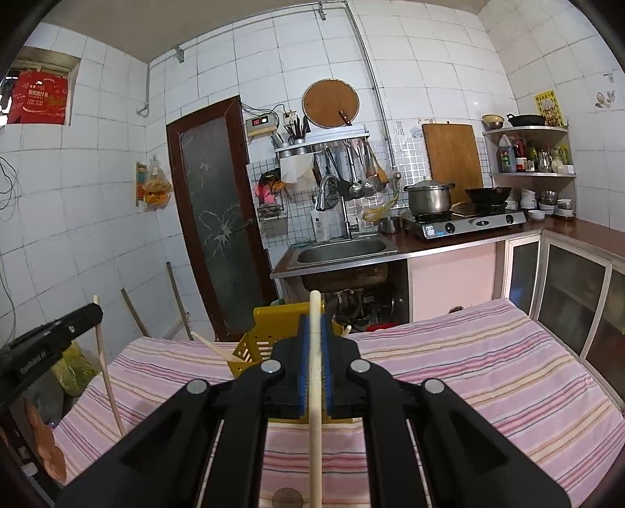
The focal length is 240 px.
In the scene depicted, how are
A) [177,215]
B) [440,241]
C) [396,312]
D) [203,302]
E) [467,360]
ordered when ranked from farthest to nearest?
[203,302]
[177,215]
[396,312]
[440,241]
[467,360]

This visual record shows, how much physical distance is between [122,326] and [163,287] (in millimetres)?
554

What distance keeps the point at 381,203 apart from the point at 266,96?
3.529ft

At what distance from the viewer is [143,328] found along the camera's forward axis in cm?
127.2

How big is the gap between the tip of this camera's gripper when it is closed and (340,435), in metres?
0.25

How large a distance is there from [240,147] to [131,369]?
1469 millimetres

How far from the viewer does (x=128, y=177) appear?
4.322 feet

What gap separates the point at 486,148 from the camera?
1.32m

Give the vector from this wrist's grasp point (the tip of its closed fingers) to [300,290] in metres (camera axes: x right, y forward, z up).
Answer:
(-0.068, 1.114, -0.134)

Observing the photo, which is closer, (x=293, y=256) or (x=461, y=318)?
(x=461, y=318)

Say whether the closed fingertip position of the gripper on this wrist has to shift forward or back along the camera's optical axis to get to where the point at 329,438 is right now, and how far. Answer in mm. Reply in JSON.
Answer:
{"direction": "forward", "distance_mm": 128}

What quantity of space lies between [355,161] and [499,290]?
1.15 metres

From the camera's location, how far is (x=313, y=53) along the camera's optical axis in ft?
4.10

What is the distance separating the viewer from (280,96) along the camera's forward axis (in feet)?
4.46

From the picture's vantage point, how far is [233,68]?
1.30 meters

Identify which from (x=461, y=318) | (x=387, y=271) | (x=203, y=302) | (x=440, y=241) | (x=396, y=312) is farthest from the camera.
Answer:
(x=203, y=302)

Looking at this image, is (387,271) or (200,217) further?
(200,217)

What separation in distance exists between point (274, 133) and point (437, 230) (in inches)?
45.18

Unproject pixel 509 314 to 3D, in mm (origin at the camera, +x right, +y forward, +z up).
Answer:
(424, 379, -124)

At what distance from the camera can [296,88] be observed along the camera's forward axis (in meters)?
1.34

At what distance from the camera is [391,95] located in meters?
1.30

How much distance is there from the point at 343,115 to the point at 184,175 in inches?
48.01

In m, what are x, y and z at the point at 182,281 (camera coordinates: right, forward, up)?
(-1.080, 1.782, -0.201)

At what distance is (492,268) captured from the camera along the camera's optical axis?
105.2 cm

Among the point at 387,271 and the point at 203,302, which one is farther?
the point at 203,302

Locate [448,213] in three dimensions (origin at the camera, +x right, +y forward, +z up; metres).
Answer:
(0.717, 1.118, 0.229)

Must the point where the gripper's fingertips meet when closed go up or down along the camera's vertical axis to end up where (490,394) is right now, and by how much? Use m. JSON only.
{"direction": "down", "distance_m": 0.165}
